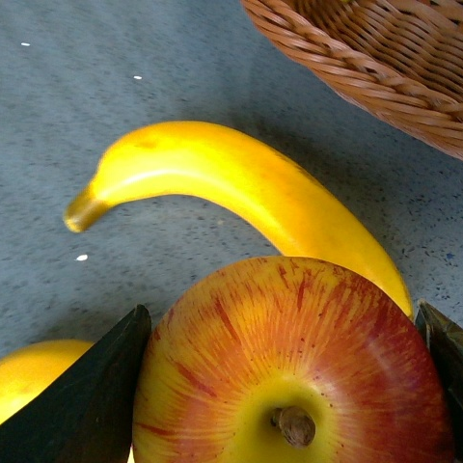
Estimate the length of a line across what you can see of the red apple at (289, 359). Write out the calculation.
Real size ≈ 5.9 cm
Endpoints: (144, 359), (430, 359)
Size in the image = 430 - 144 = 286 px
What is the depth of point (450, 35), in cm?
23.1
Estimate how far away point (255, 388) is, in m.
0.07
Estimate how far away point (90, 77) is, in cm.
28.2
